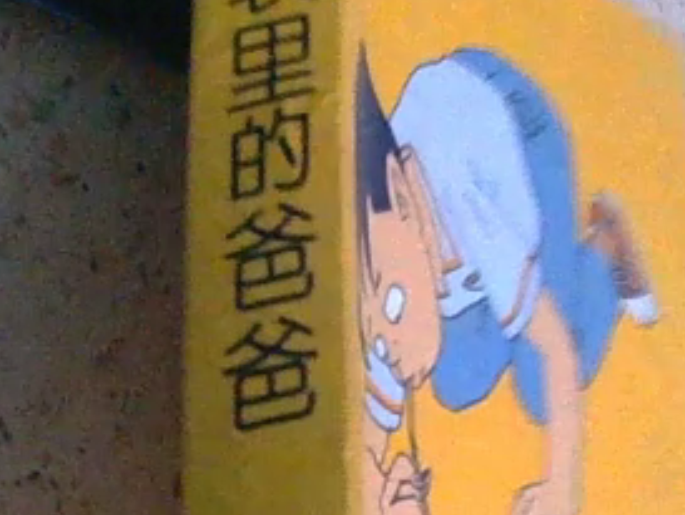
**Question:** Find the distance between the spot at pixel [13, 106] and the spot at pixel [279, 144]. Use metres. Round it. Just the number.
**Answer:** 0.05

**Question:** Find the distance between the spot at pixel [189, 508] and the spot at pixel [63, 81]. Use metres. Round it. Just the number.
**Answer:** 0.07

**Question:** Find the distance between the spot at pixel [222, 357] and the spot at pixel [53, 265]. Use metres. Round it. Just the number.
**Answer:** 0.06

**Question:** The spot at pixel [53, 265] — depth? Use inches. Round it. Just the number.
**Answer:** 5

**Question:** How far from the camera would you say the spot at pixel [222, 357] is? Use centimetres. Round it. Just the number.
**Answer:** 7

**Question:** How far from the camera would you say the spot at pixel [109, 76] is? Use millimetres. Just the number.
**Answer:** 124

